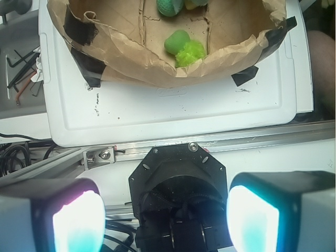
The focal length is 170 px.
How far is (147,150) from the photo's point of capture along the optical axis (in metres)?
0.293

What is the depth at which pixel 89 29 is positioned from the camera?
0.149 meters

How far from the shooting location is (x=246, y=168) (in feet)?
0.956

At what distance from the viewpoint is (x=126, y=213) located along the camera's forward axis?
0.994 ft

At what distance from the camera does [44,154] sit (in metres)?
0.315

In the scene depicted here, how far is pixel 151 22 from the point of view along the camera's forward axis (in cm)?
27.1
